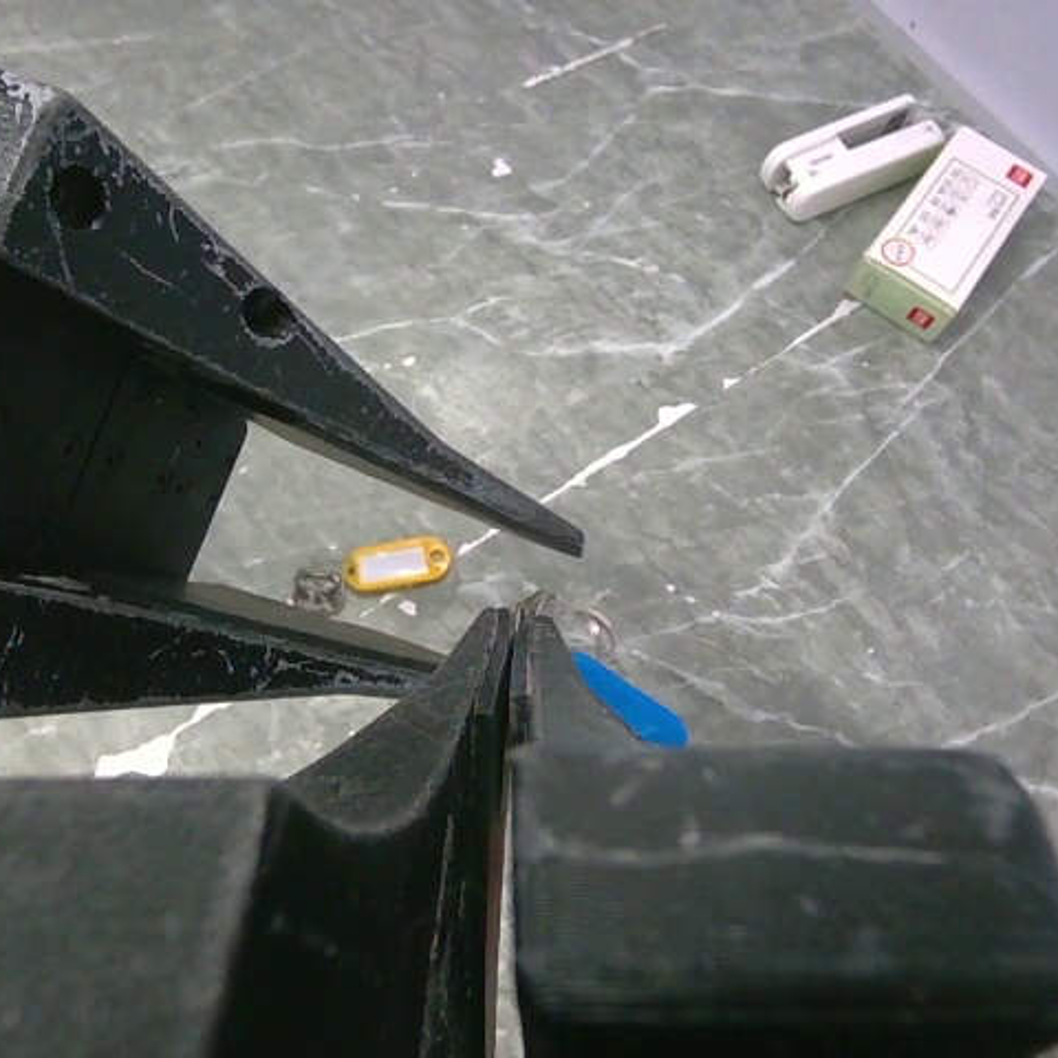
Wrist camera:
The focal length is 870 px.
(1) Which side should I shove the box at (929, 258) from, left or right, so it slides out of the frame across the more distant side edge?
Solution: right
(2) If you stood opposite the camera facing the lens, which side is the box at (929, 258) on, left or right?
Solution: left
